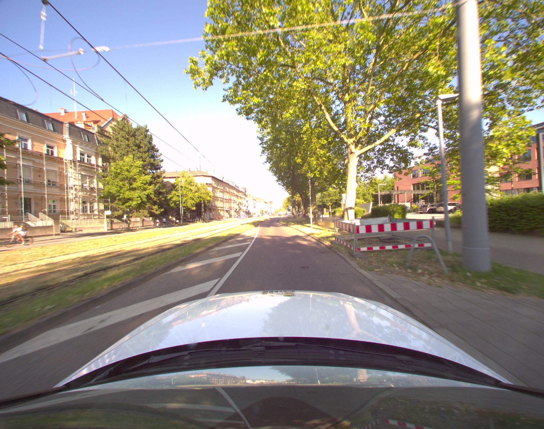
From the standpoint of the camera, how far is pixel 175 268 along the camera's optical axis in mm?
6069

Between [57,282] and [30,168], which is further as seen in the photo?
[30,168]

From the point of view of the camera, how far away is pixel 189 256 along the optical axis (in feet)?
24.1

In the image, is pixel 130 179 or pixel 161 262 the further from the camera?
pixel 130 179

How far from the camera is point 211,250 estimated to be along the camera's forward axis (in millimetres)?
9196

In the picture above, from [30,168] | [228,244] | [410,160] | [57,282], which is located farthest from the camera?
[30,168]

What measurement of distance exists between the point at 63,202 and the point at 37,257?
33333 mm

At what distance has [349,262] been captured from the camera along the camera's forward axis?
6176 mm

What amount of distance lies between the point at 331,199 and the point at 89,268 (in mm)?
65651

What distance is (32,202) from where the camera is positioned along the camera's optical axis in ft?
95.5

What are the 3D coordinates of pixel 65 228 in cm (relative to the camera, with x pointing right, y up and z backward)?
(-3029, -220, -2934)

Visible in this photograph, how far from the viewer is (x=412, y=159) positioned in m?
15.3

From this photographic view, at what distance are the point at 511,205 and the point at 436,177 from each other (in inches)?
1406

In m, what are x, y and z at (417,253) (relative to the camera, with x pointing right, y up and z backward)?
(4.30, -1.22, -6.16)

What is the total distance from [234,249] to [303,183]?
2759cm

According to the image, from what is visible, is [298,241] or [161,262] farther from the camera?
[298,241]

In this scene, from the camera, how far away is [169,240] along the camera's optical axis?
1392 centimetres

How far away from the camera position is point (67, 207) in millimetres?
33534

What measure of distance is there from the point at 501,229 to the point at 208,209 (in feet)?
236

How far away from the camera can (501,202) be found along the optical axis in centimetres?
921

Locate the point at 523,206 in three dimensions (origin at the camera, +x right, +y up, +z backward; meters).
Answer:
(10.29, 0.29, -8.44)

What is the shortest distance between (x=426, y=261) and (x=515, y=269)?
1.53m

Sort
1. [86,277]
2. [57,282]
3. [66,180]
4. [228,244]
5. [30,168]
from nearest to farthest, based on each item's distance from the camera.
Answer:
[57,282] < [86,277] < [228,244] < [30,168] < [66,180]
